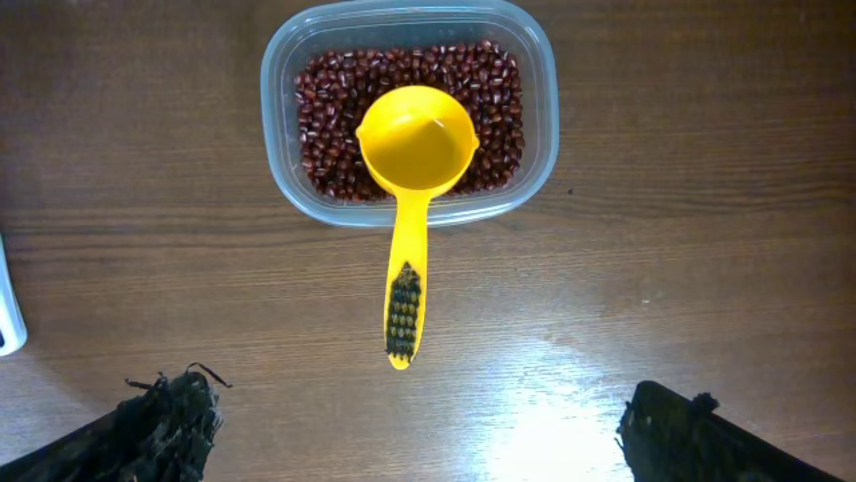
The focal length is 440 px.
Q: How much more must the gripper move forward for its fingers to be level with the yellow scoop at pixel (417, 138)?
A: About 17.9 cm along the axis.
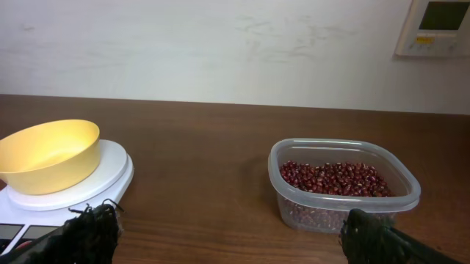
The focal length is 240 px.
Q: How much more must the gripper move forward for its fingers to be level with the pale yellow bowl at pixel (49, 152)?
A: About 22.3 cm along the axis.
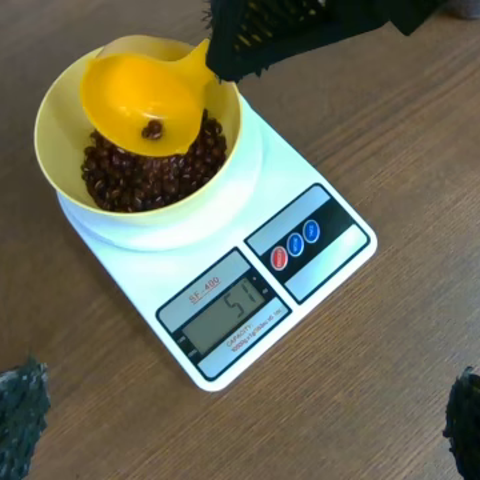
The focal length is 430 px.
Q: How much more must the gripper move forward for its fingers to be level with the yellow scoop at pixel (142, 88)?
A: About 17.1 cm along the axis.
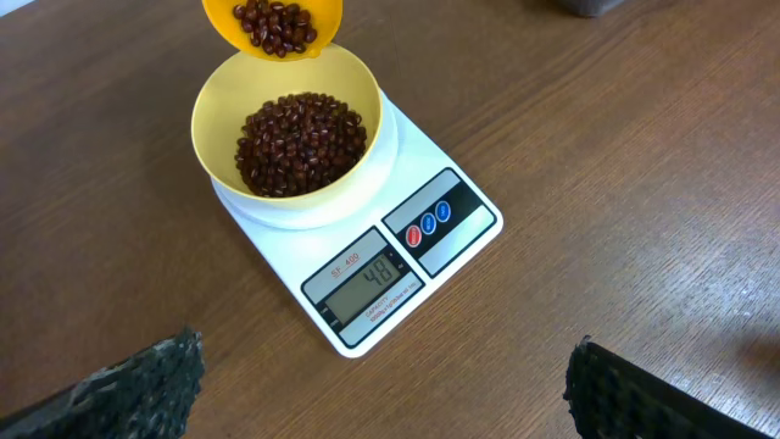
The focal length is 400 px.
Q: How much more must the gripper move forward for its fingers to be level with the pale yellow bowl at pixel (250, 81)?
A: About 22.2 cm along the axis.
